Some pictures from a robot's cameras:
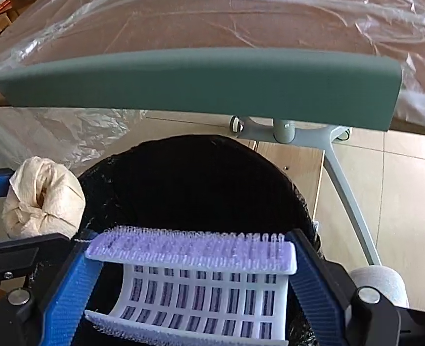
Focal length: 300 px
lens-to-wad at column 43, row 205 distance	0.14 m.
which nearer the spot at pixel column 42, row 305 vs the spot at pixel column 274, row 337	The spot at pixel column 42, row 305.
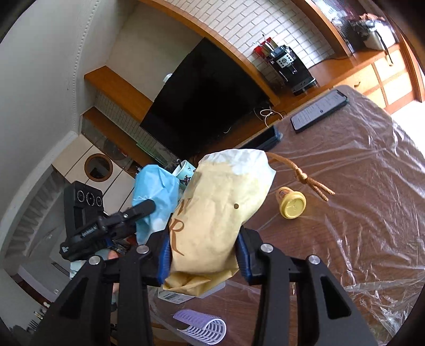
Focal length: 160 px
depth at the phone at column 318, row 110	0.24 m.
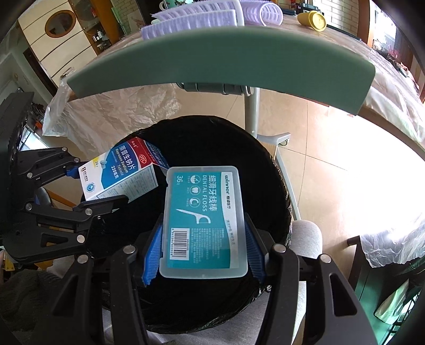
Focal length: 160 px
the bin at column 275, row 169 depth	0.14 m.
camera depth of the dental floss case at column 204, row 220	0.10 m.
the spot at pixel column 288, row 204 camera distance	0.12 m.
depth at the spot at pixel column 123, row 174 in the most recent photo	0.14 m.
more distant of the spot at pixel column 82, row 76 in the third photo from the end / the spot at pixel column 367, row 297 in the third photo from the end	The spot at pixel column 82, row 76 in the third photo from the end.
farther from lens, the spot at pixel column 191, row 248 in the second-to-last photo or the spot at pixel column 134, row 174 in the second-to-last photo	The spot at pixel column 134, row 174 in the second-to-last photo.
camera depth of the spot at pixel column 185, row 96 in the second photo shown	1.35 m.
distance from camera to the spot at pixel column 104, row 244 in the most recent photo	0.18 m.
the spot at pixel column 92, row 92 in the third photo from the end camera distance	0.18 m.
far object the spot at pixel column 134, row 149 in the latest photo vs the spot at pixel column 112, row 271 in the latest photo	The spot at pixel column 134, row 149 in the latest photo.
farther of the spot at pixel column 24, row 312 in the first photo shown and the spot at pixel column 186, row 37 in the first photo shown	The spot at pixel column 186, row 37 in the first photo shown.
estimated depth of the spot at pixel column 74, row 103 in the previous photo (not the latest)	1.68 m.
